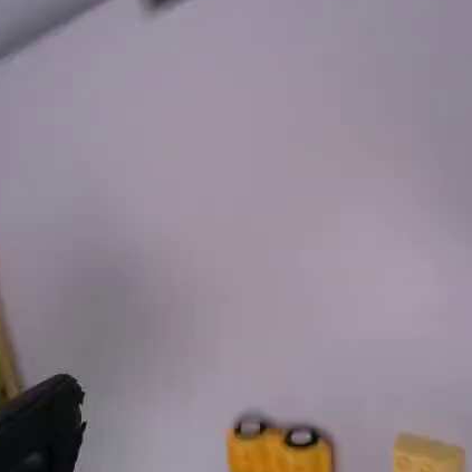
**After swapping the positions of the orange-yellow wheeled block assembly and the small paler yellow block seen at [429, 468] in an editor, which side of the small paler yellow block seen at [429, 468] is the orange-yellow wheeled block assembly on, left or right?
A. right B. left**
A.

**Is the x-value of the orange-yellow wheeled block assembly larger than that of the small paler yellow block seen at [429, 468] in the image?
A. no B. yes**
A.

